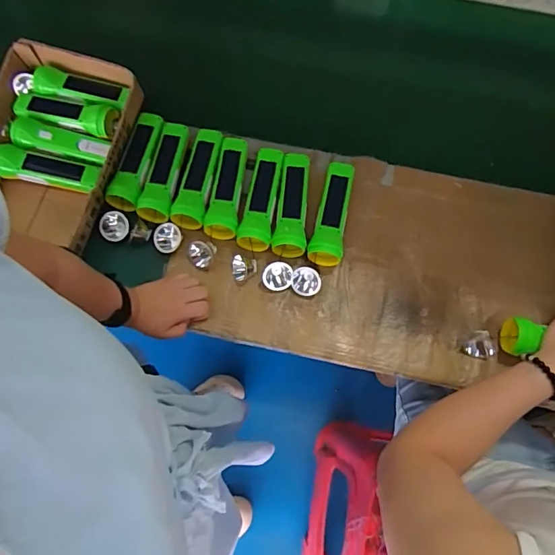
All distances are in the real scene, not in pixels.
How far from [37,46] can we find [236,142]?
0.346m

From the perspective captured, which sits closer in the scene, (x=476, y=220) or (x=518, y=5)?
(x=476, y=220)

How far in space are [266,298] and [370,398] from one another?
741 mm

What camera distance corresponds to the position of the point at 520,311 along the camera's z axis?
67.5 cm

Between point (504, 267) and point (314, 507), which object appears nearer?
point (504, 267)

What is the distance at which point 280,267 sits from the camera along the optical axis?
0.680 meters

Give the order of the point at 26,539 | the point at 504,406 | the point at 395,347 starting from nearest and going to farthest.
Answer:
the point at 26,539 → the point at 504,406 → the point at 395,347

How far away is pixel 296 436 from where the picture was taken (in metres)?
1.329

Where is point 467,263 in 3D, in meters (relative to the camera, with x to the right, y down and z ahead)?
(0.292, -0.022, 0.704)

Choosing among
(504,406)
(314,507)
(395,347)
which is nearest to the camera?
(504,406)

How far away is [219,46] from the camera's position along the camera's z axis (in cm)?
76.3

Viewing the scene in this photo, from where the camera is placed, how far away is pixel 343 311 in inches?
26.63

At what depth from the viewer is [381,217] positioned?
0.712m

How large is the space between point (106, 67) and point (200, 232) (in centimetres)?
29.8

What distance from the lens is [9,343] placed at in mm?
217

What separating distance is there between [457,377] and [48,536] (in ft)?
1.889

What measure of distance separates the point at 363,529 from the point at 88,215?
689 mm

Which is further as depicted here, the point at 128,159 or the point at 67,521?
the point at 128,159

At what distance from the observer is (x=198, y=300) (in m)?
0.648

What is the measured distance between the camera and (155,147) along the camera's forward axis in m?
0.716

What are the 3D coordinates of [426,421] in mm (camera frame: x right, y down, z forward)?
(180, 174, 554)

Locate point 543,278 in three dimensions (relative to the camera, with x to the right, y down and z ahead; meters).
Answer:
(0.403, 0.002, 0.692)

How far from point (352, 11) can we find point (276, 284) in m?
0.574
